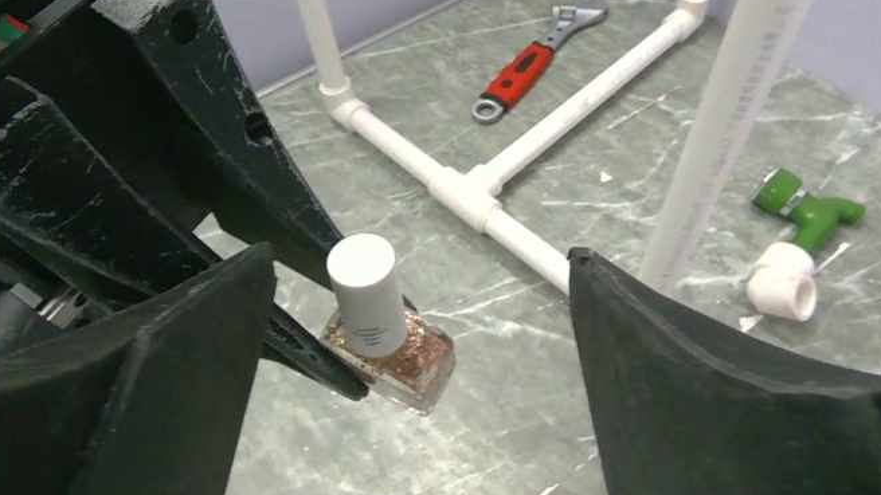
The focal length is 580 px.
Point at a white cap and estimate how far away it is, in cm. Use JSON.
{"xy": [361, 256], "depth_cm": 13.3}
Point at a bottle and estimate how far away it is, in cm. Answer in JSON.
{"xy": [396, 350], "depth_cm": 15.3}
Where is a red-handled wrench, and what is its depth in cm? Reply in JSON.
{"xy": [575, 18], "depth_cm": 70.4}
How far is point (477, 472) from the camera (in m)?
0.412
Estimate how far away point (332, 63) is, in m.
0.586
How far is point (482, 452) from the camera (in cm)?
41.9
